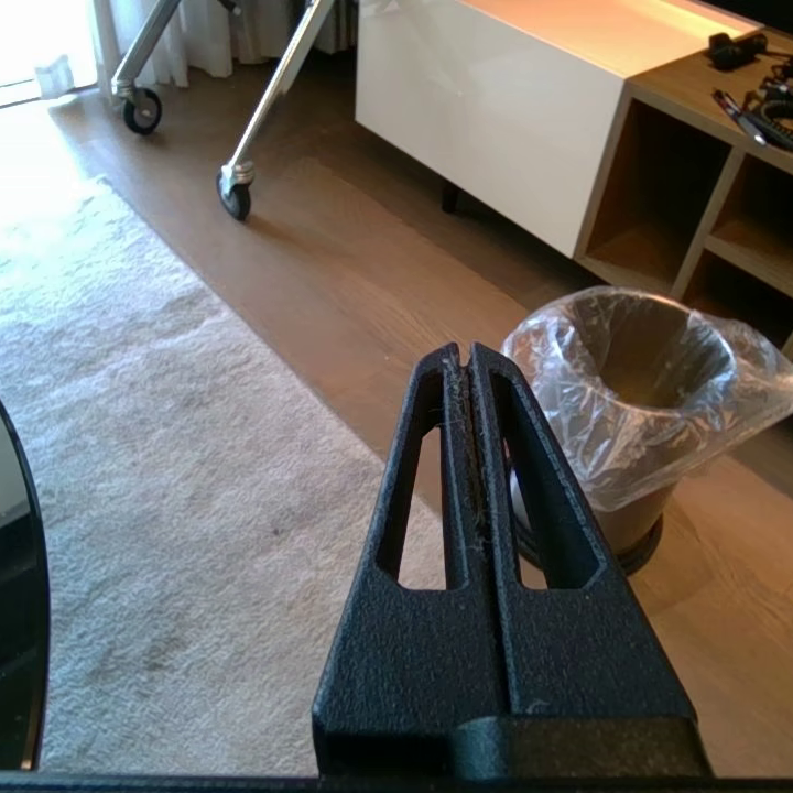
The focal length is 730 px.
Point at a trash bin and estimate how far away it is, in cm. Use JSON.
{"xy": [659, 378], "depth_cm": 84.5}
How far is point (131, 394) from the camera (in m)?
1.078
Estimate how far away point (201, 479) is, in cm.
98.0
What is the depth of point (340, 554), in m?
0.917
